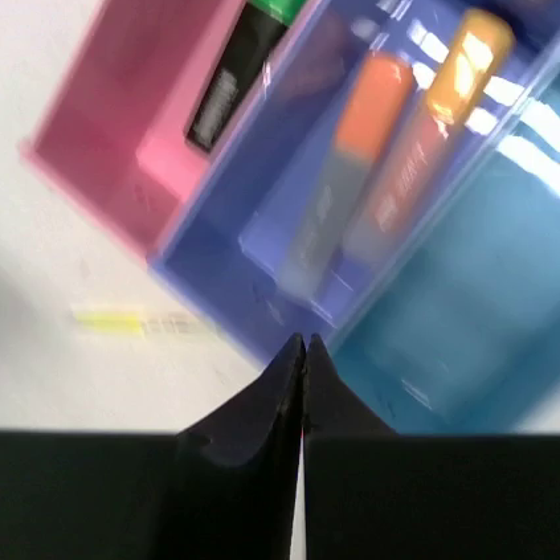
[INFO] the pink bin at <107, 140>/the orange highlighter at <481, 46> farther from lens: the pink bin
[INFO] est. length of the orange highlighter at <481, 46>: 118 millimeters
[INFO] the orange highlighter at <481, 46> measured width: 21 millimeters
